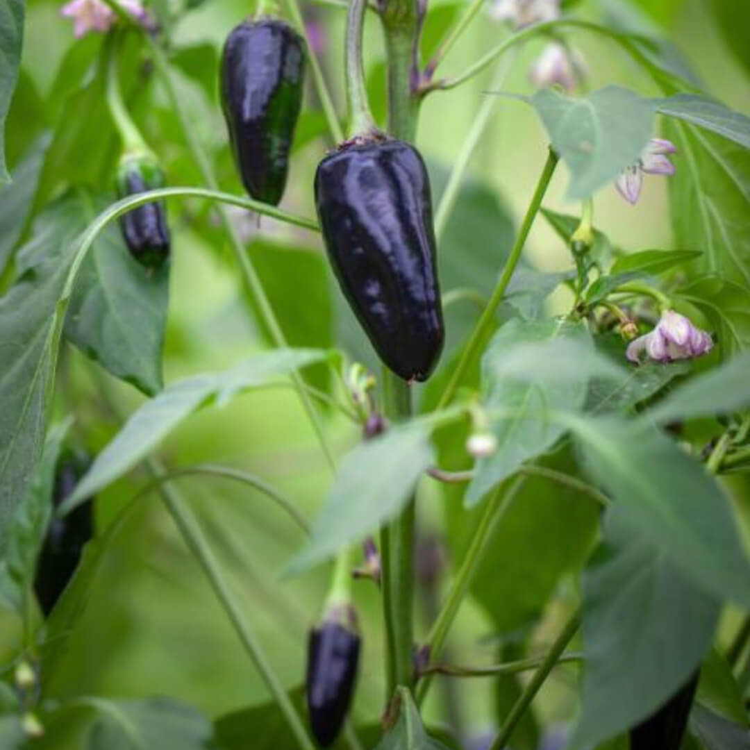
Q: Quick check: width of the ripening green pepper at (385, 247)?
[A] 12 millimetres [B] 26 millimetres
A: B
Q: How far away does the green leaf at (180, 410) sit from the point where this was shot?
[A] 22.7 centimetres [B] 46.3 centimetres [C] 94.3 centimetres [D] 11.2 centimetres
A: B
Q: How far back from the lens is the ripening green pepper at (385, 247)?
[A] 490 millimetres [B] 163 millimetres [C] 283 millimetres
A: A
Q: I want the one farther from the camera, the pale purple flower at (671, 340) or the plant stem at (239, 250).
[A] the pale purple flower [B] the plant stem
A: B
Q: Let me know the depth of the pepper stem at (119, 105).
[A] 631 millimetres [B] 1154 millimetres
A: A
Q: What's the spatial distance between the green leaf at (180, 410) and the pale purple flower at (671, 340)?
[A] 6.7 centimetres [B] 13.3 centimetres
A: B
